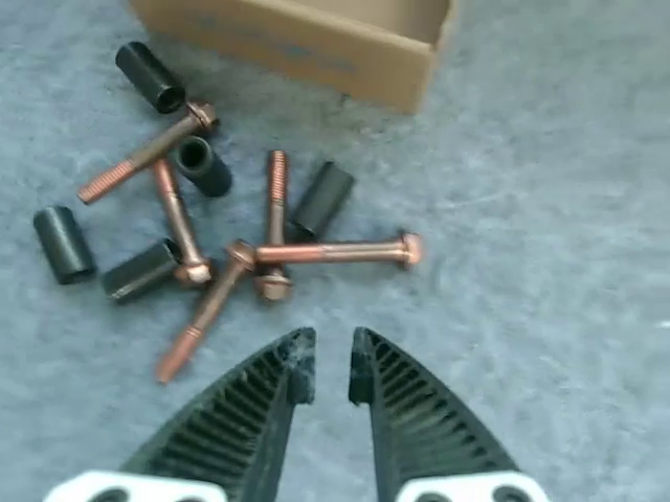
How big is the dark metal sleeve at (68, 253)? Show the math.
Physical span ≈ 3.7 cm
Edges: (48, 207), (80, 281)
Span in the image = √((80 - 48)² + (281 - 207)²) = 81 px
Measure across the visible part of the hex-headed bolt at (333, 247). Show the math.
Physical span ≈ 7.3 cm
Edges: (261, 246), (422, 250)
Span in the image = √((422 - 261)² + (250 - 246)²) = 161 px
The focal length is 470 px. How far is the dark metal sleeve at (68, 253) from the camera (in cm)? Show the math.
Depth = focal length · physical span / span in the image = 470 · 3.7 / 81 = 21.5 cm
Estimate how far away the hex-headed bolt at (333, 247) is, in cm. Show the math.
Depth = focal length · physical span / span in the image = 470 · 7.3 / 161 = 21.3 cm
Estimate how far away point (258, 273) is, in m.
0.22
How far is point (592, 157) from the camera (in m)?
0.23
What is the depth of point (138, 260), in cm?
21.4
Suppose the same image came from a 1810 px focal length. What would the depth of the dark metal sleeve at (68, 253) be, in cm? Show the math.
Depth = focal length · physical span / span in the image = 1810 · 3.7 / 81 = 82.7 cm
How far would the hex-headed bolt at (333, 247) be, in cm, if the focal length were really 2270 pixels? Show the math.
Depth = focal length · physical span / span in the image = 2270 · 7.3 / 161 = 102.9 cm
